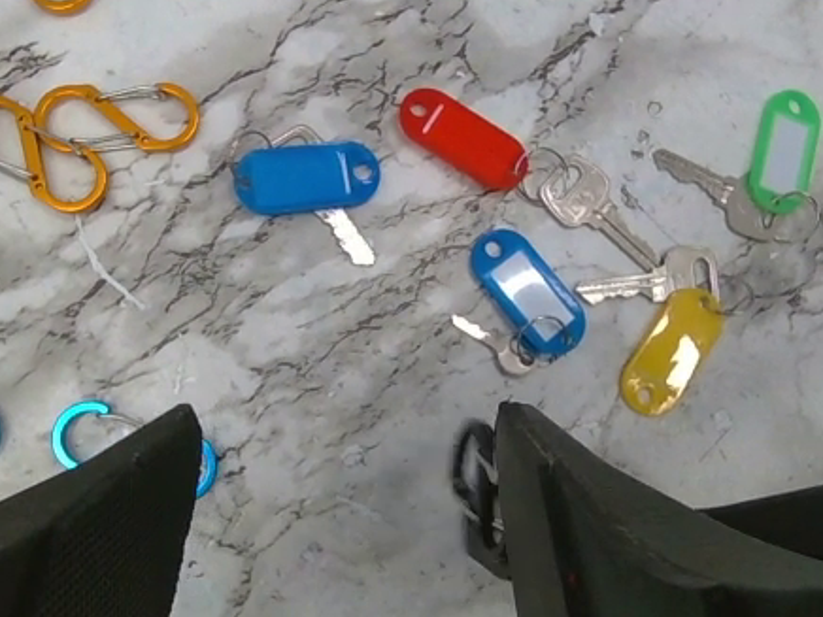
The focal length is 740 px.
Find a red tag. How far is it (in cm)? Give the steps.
Position in the image: (435, 119)
Edges: (405, 101), (521, 175)
Size in pixels = √((521 − 405)² + (175 − 101)²) = 138 px
Real size ≈ 4.7 cm
Distance from the camera = focal length × real size ÷ size in pixels = 740 × 4.7 ÷ 138 = 25.2 cm
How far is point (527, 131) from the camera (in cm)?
26.0
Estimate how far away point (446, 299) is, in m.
0.250
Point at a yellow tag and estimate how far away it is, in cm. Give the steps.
Position in the image: (661, 370)
Edges: (634, 410), (709, 294)
Size in pixels = √((709 − 634)² + (410 − 294)²) = 138 px
Real size ≈ 4.9 cm
Distance from the camera = focal length × real size ÷ size in pixels = 740 × 4.9 ÷ 138 = 26.3 cm
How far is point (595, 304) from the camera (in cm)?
25.5
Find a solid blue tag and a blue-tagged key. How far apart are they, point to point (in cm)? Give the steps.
Solid blue tag: pixel (325, 176), depth ≈ 24.4 cm
Blue-tagged key: pixel (548, 317), depth ≈ 24.6 cm
Offset across the image ≈ 8.7 cm
Depth offset = 24.6 − 24.4 = 0.2 cm
Distance = √(offset across the image² + depth offset²) = √(8.7² + 0.2²) = 8.7 cm
